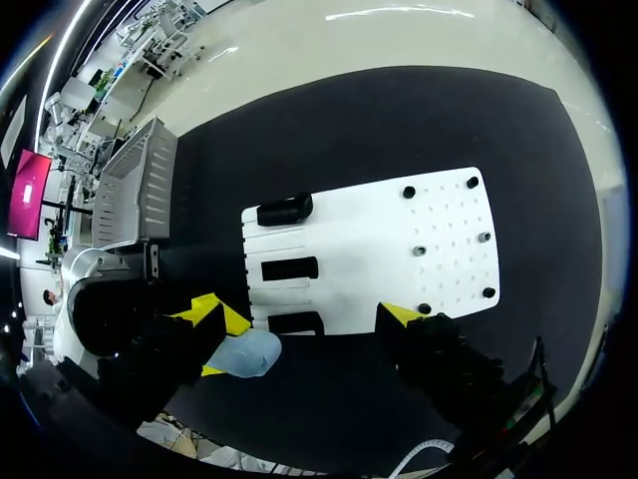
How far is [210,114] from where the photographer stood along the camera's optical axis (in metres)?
1.46

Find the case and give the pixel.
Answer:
[246,352]

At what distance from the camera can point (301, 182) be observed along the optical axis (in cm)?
24.7

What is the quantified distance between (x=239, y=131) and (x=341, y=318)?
30.0 cm

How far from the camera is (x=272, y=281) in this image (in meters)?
0.24

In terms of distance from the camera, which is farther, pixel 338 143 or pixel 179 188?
pixel 179 188

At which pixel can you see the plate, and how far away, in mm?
[379, 249], 205 mm

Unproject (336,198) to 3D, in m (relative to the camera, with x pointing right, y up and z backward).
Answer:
(0.031, 0.038, -0.225)

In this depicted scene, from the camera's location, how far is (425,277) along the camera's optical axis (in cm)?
18.7

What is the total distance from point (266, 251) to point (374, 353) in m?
0.17

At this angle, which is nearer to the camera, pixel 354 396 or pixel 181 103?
pixel 354 396

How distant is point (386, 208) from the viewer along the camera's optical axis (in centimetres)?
20.7

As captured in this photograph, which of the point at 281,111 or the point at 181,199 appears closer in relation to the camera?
the point at 281,111

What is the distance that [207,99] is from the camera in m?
1.51

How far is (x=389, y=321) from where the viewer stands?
9.1cm

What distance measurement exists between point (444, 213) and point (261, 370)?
8.44 inches

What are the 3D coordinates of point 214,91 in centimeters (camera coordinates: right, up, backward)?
(-86.1, 132.2, -150.2)

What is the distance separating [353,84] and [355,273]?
0.26 meters

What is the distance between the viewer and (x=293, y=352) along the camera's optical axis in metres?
0.23
